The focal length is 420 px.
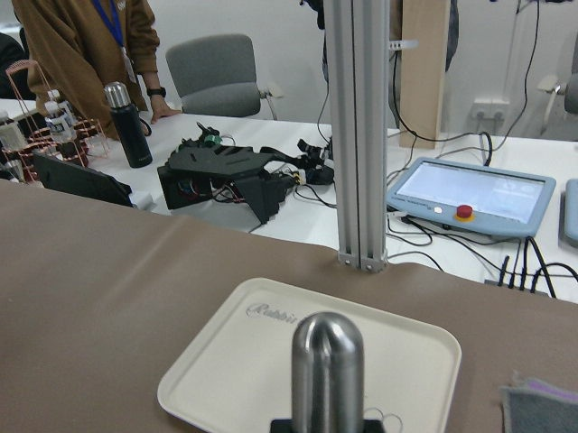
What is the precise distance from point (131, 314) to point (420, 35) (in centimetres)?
87.4

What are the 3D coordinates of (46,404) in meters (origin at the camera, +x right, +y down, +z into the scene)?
(-0.292, 0.228, 0.499)

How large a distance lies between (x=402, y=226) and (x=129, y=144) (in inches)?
32.10

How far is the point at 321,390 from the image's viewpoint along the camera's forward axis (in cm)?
11.4

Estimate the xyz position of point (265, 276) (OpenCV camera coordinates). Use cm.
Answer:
(-3.7, 9.3, 63.3)

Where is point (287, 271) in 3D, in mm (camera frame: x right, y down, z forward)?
(-4, 86, 638)

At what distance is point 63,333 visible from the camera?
0.59m

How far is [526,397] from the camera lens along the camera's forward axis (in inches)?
16.59

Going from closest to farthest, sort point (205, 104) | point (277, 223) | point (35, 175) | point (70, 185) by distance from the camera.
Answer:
point (277, 223), point (70, 185), point (35, 175), point (205, 104)

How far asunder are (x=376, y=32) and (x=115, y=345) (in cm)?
50.4

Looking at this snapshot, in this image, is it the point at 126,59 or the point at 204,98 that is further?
the point at 204,98

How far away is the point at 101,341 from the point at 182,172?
44.9 centimetres

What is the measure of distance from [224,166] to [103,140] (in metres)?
0.70

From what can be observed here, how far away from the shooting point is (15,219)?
0.88m

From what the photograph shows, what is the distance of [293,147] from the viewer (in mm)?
1210

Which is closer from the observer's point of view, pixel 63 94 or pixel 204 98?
pixel 63 94

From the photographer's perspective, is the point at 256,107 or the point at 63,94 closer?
the point at 63,94

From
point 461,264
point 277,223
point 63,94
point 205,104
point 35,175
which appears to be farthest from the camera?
point 205,104

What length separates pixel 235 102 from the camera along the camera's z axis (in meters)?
2.19

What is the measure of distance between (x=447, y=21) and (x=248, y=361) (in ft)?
2.86

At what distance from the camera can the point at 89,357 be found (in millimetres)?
550

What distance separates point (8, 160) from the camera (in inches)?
46.73

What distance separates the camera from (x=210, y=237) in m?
0.73
